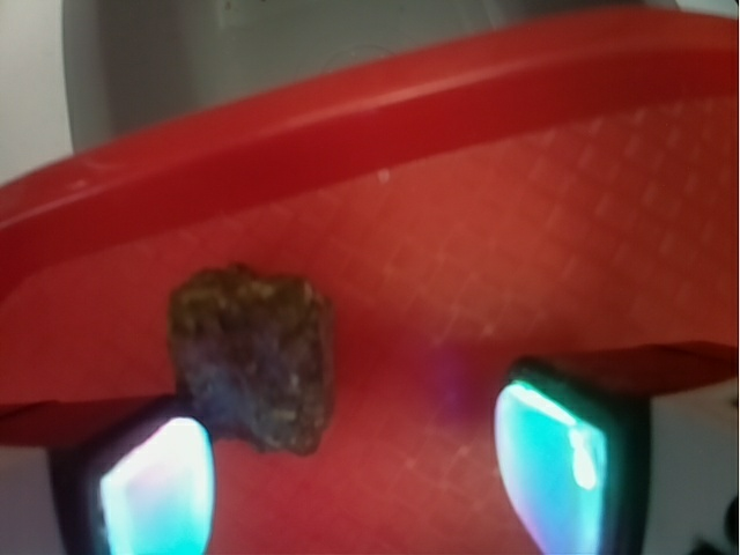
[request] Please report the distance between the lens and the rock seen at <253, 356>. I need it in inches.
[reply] 2.9in.
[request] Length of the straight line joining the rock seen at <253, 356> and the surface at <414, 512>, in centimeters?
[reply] 4.8cm.
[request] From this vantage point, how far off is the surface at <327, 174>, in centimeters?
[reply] 8.6cm.
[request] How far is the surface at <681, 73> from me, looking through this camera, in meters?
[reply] 0.078m.
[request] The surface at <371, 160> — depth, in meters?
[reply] 0.085m.
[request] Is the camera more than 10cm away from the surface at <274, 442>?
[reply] No.
